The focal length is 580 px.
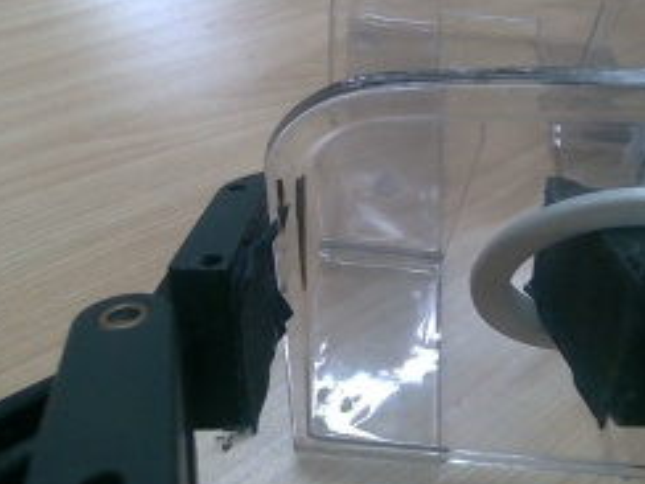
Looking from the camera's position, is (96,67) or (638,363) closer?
(638,363)

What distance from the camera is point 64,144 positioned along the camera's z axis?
0.863 ft

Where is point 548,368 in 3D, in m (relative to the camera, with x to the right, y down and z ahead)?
(0.080, 0.045, 0.197)

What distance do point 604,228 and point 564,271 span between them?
13 millimetres

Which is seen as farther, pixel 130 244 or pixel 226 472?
pixel 130 244

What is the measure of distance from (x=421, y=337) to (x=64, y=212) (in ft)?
0.494

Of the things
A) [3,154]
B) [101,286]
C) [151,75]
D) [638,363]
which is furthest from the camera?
[151,75]

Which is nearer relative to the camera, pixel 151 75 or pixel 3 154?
pixel 3 154

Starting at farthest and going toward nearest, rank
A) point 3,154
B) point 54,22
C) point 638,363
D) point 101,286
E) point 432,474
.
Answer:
point 54,22, point 3,154, point 101,286, point 432,474, point 638,363

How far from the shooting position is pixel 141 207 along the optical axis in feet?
0.792

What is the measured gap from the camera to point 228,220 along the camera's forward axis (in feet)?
0.296

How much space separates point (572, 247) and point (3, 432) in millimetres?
86

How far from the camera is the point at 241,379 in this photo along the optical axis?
0.279 feet

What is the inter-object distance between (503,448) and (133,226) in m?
0.161

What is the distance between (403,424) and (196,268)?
13.0 cm

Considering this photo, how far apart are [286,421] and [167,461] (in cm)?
13.8

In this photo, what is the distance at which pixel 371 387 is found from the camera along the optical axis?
0.640 ft

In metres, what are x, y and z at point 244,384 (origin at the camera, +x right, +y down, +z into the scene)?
(-0.011, 0.021, 0.085)

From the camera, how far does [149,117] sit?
10.73 inches

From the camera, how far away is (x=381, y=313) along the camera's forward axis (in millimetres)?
212

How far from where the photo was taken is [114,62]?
0.297m

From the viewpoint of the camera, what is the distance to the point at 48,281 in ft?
0.728

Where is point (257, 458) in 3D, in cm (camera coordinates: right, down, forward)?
(-2.0, 6.7, 18.2)
